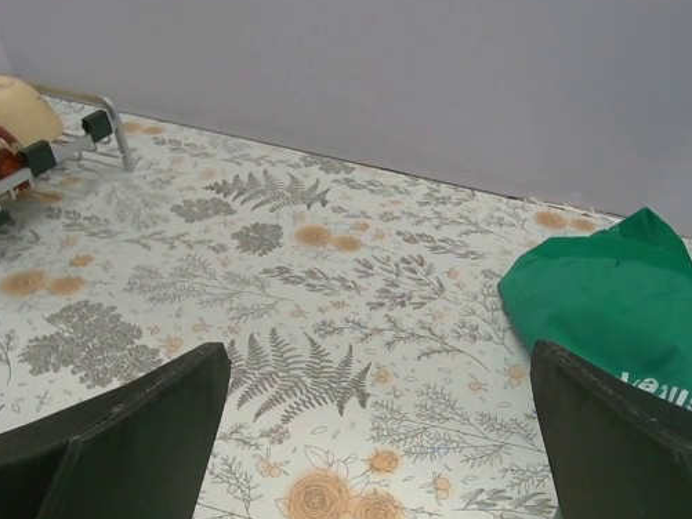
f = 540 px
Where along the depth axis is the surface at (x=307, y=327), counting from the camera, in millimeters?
496mm
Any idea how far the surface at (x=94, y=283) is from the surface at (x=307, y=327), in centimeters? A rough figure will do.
21cm
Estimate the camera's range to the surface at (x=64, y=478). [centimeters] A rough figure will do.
8cm
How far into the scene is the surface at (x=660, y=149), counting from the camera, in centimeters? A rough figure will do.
62cm
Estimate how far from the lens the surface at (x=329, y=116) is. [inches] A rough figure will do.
30in
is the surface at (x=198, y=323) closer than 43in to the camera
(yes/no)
Yes
